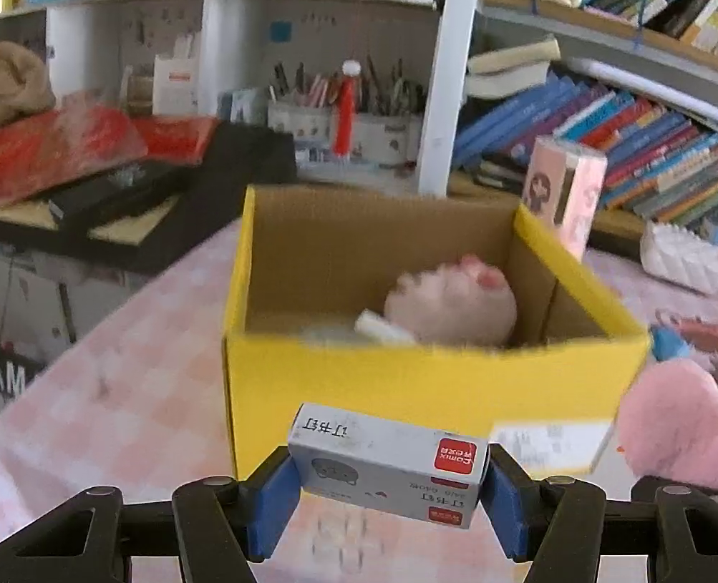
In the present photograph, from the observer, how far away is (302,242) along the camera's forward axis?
1.454 ft

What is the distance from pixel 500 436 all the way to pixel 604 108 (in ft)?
2.016

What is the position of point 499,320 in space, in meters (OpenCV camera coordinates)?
(0.109, 0.022, 0.405)

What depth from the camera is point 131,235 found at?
571 millimetres

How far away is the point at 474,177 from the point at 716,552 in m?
0.748

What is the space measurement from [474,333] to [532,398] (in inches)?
5.17

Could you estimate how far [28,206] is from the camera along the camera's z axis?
614mm

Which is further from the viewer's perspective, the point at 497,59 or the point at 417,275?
the point at 497,59

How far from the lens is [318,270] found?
0.458 m

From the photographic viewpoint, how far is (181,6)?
3.304 feet

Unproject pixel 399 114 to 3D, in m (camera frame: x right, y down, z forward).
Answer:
(0.067, -0.309, 0.897)

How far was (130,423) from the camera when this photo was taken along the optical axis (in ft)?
1.100

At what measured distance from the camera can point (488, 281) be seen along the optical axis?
40.1 cm

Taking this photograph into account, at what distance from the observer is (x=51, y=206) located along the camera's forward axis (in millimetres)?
552

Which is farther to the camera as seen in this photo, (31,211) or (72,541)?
(31,211)

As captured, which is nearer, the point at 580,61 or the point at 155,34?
the point at 580,61

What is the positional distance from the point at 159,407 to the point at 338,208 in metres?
0.210

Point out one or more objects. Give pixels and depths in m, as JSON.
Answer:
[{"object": "plush", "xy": [452, 300], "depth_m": 0.408}]
